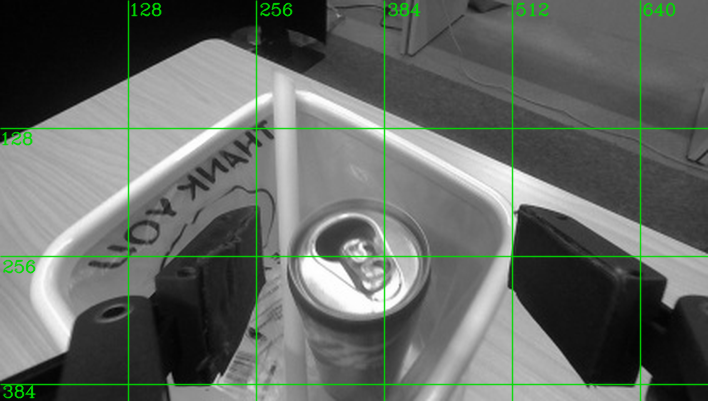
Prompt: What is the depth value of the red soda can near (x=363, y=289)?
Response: 13.2 cm or so.

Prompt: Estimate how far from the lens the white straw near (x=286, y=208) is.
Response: The camera is 19.9 cm from the white straw near (x=286, y=208).

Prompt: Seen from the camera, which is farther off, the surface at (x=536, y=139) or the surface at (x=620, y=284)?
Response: Farther: the surface at (x=536, y=139)

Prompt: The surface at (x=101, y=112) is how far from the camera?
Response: I'd say 42.9 cm.

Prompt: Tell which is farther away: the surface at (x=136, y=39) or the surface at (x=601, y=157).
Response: The surface at (x=601, y=157), by depth.

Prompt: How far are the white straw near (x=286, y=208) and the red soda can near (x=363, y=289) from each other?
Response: The distance is about 8.3 cm.

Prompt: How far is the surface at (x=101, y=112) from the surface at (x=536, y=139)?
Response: 133.5 cm or so.

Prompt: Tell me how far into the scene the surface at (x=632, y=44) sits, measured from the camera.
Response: About 176.1 cm.

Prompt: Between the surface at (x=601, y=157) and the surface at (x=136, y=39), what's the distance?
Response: ~154.3 cm

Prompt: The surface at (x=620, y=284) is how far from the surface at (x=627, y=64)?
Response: About 209.3 cm.

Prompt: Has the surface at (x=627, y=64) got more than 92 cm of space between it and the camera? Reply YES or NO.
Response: YES

